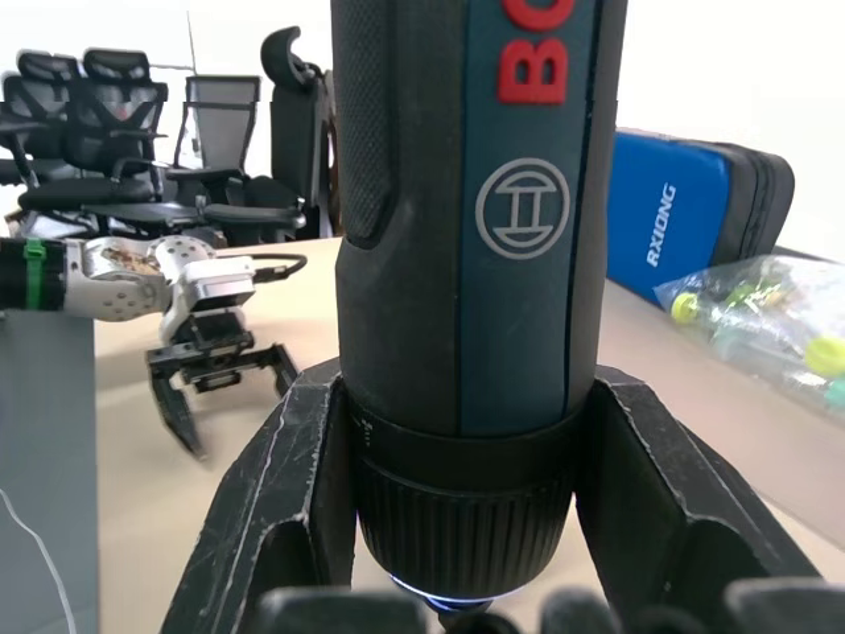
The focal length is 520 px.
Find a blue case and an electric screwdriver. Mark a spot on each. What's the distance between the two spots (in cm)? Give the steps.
Blue case: pixel (693, 205), depth ~ 56.9 cm
Electric screwdriver: pixel (477, 105), depth ~ 5.6 cm
Offset across the image ~ 30.2 cm
Depth offset = 56.9 - 5.6 = 51.3 cm
Total distance = sqrt(offset across the image**2 + depth offset**2) = sqrt(30.2**2 + 51.3**2) = 59.5 cm
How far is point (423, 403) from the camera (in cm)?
6.7
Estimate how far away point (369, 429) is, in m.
0.073
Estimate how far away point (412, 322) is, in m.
0.064
